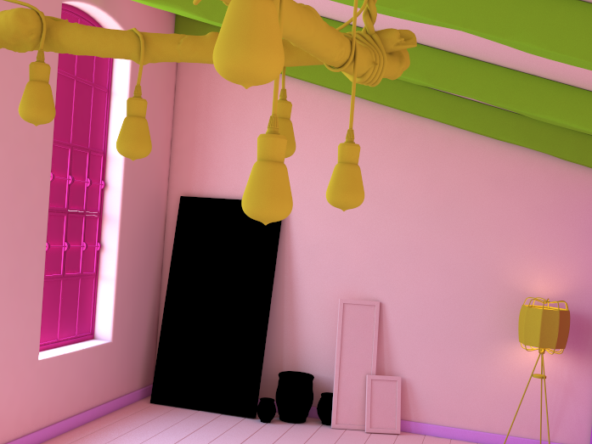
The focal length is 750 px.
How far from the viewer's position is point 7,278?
18.2 ft

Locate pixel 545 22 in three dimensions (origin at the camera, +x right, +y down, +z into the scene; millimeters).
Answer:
(1204, -961, 3751)

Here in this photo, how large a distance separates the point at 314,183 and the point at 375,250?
94cm

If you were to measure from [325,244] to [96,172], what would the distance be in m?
2.40

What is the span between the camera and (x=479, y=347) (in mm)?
7352

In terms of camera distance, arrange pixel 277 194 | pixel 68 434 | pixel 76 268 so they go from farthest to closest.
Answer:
pixel 76 268 > pixel 68 434 > pixel 277 194

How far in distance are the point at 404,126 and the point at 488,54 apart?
2.26 metres

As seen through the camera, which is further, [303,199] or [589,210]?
[303,199]

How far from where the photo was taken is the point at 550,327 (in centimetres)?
671

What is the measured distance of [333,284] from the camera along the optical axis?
25.4 feet

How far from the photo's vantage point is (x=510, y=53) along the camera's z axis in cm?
512

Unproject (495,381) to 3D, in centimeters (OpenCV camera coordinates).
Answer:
(193, 155, 730)

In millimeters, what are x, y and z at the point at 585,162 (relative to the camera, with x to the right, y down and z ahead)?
(2645, -538, 7044)

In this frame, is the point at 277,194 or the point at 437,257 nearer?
the point at 277,194

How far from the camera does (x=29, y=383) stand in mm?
5895

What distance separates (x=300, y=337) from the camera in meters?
7.80

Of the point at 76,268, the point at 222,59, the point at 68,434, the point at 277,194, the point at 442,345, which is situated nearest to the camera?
the point at 222,59

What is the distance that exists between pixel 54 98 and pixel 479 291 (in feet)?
14.1

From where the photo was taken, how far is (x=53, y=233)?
21.3ft

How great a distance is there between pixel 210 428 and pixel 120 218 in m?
2.18

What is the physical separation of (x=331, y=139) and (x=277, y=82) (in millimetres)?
6332

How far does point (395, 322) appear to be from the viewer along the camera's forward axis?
756 centimetres
